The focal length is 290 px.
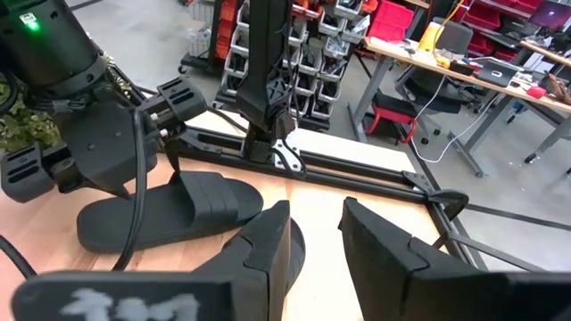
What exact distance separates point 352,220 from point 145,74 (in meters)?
2.536

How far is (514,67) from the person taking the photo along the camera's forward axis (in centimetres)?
196.7

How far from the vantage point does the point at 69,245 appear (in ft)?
1.119

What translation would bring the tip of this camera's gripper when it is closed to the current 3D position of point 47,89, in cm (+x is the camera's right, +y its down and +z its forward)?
(-18.2, -7.0, 9.6)

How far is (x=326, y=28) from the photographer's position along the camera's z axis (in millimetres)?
1813

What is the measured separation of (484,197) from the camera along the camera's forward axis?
7.610ft

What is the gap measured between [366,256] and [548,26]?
4854 mm

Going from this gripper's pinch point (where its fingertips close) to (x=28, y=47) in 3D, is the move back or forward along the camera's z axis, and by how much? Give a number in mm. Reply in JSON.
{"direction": "forward", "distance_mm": 77}

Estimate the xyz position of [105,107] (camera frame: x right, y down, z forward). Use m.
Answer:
(-0.143, -0.043, 0.226)

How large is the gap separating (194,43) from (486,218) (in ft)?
8.849

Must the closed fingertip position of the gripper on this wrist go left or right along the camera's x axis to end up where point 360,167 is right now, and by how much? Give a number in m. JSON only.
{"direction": "right", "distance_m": 0.145}

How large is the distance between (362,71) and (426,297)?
4.107 m

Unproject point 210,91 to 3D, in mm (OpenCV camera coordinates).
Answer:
(-605, -557, 2273)

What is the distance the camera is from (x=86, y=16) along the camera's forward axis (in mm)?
2794

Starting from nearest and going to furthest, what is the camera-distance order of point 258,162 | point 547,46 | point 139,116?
1. point 139,116
2. point 258,162
3. point 547,46

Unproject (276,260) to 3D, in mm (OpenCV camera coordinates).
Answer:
(-3, 23, 68)

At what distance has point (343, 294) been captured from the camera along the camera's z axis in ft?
1.288

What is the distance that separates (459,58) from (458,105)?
0.475m

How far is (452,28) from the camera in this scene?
240.7 cm

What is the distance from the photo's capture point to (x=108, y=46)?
8.015 ft

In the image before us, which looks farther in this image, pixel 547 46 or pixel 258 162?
pixel 547 46

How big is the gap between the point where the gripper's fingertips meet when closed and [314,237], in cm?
36.0

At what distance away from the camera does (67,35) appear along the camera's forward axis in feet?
0.649

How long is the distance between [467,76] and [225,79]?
166.9 centimetres

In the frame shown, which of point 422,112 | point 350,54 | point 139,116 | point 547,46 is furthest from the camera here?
point 547,46

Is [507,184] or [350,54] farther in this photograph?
[507,184]

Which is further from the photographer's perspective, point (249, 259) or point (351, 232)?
point (351, 232)
